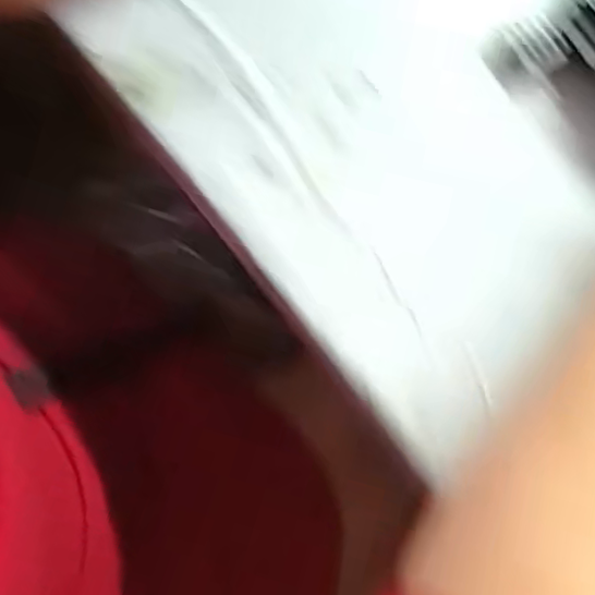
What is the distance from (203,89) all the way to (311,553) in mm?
276

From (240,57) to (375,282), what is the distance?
0.481ft

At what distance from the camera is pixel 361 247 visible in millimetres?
328

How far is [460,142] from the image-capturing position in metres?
0.348

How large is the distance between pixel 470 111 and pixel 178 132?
151 millimetres

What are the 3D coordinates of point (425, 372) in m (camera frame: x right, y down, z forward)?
(0.057, 0.032, 0.307)

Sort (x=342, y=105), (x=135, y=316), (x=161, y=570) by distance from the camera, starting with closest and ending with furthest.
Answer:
(x=342, y=105) < (x=161, y=570) < (x=135, y=316)

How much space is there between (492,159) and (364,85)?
0.255 feet

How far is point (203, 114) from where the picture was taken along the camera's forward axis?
35.4 centimetres

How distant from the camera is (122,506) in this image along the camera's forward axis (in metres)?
0.441

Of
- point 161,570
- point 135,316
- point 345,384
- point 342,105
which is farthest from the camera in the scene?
point 135,316

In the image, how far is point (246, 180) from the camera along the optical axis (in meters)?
0.342

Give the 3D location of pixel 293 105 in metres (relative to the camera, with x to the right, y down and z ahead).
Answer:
(-0.002, -0.100, 0.356)

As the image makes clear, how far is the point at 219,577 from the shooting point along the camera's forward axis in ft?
1.408

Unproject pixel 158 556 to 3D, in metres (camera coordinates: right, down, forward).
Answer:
(-0.080, 0.149, 0.432)

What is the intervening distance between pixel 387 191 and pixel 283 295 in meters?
0.074

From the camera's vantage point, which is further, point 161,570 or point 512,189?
point 161,570

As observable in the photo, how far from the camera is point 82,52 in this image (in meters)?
0.369

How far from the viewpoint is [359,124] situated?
0.350m

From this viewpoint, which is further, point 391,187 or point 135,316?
point 135,316

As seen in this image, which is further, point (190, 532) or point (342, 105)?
point (190, 532)

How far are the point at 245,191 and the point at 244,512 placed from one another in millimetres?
210

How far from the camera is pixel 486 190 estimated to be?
1.106 feet
